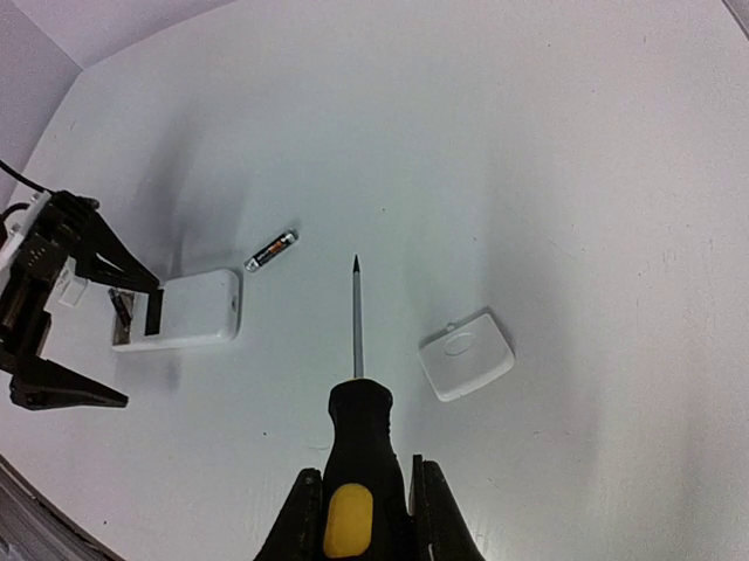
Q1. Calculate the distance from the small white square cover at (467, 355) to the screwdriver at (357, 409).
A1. about 13.6 centimetres

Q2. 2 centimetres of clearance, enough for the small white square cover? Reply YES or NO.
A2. NO

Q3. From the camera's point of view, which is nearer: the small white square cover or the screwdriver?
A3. the screwdriver

